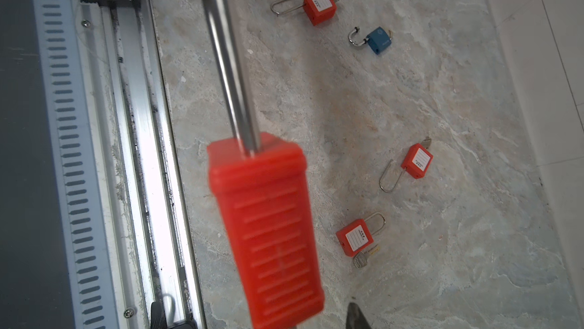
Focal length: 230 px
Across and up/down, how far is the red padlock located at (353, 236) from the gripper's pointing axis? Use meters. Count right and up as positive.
(0.075, -0.131)

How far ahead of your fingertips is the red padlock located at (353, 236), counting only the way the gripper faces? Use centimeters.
21.8

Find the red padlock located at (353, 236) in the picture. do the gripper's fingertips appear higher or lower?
lower

